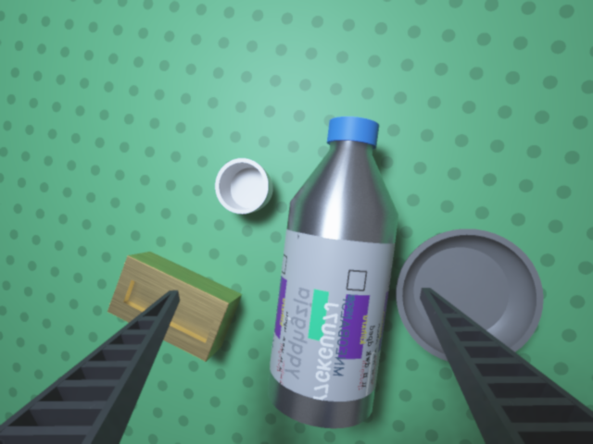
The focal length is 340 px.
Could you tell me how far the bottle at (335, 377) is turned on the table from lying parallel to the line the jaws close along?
82 degrees

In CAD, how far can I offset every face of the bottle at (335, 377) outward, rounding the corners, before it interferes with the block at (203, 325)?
3.5 centimeters

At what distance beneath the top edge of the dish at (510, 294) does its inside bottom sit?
1.5 centimeters

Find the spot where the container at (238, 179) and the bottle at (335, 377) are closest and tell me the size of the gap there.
1.9 centimeters

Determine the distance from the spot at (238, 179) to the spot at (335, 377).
14.6 centimeters

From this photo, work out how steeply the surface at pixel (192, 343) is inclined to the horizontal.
1 degree

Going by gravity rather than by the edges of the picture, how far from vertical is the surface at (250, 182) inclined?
90 degrees

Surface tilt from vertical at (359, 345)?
54 degrees

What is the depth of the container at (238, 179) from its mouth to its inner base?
1.8 centimeters

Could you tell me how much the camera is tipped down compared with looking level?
80 degrees

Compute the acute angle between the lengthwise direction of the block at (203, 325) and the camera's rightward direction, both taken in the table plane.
22 degrees

